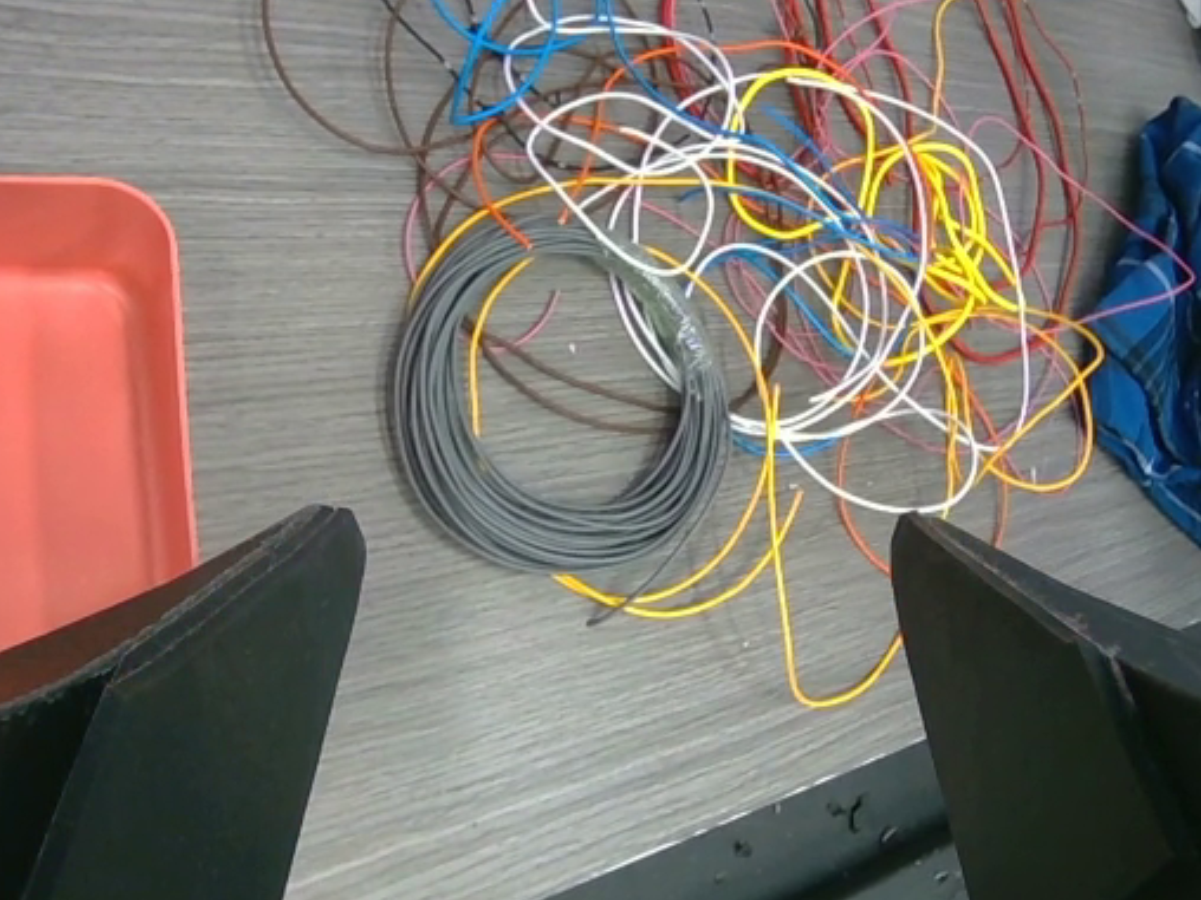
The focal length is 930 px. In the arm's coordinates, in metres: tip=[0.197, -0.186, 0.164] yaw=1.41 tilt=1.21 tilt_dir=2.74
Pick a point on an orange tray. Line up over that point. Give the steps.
Orange tray: at (36, 364)
Where the gripper would land: (360, 599)
Offset right in the image ≈ -0.088 m
Offset up in the image ≈ 0.056 m
Image right, in the arm's axes = (cos(yaw), sin(yaw)) = (cos(1.41), sin(1.41)) = (0.160, 0.987)
Image up, in the arm's axes = (-sin(yaw), cos(yaw)) = (-0.987, 0.160)
Move = offset right * image right + offset up * image up = -0.088 * (0.160, 0.987) + 0.056 * (-0.987, 0.160) = (-0.069, -0.078) m
Goal = tip + move = (0.197, -0.186) + (-0.069, -0.078) = (0.128, -0.264) m
Length of the move = sqrt((-0.069)^2 + (-0.078)^2) = 0.104 m
Lined up already (within 0.02 m)? 0.104 >= 0.02, so no
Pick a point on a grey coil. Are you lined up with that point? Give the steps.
Grey coil: at (518, 530)
Where the gripper would land: (360, 599)
Offset right in the image ≈ 0.045 m
Offset up in the image ≈ 0.022 m
Image right, in the arm's axes = (cos(yaw), sin(yaw)) = (cos(1.41), sin(1.41)) = (0.160, 0.987)
Image up, in the arm's axes = (-sin(yaw), cos(yaw)) = (-0.987, 0.160)
Move = offset right * image right + offset up * image up = 0.045 * (0.160, 0.987) + 0.022 * (-0.987, 0.160) = (-0.015, 0.048) m
Goal = tip + move = (0.197, -0.186) + (-0.015, 0.048) = (0.182, -0.138) m
Length of the move = sqrt((-0.015)^2 + 0.048^2) = 0.050 m
Lined up (within 0.02 m)? 0.050 >= 0.02, so no
